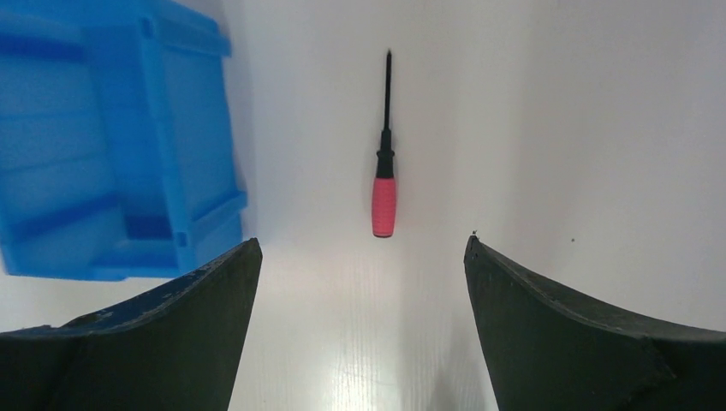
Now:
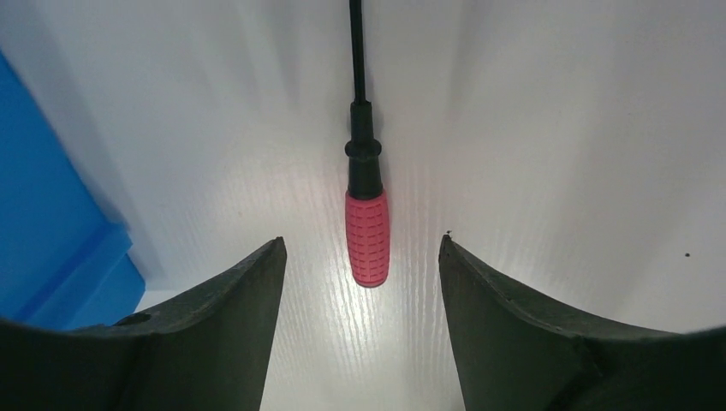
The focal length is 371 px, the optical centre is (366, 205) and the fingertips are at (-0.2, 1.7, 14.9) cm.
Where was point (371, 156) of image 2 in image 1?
[390, 156]
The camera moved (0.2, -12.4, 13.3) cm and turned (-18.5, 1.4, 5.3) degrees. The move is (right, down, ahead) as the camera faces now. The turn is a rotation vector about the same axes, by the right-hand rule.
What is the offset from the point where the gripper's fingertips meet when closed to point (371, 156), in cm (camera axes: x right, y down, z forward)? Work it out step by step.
Same point in image 1: (390, 156)
Lens distortion: small
With the camera's turn undone = (390, 156) rotated by (18.5, -1.4, -5.3) degrees = (372, 22)
Disparity in y = 22 - 156 = -134 px
Pixels from centre = 22 - 205 = -183 px
Depth = (focal length * move down - pixels from centre * move ahead) / disparity = (371 * (-12.4) - (-183) * 13.3) / (-134) = (-4600.4 - (-2433.9)) / (-134) = -2166.5 / (-134) = 16.2 cm
Right of the camera = (x - centre x) * depth / focal length = (371 - 366) * 16.2 / 371 = 0.2 cm
Down from the camera = (y - centre y) * depth / focal length = (156 - 205) * 16.2 / 371 = -2.1 cm
Offset = (right, down, depth) - fingertips = (0.2, -2.1, 16.2) - (-0.2, 1.7, 14.9) = (0.4, -3.8, 1.3) cm
If I closed now, would that point be between the fingertips? no
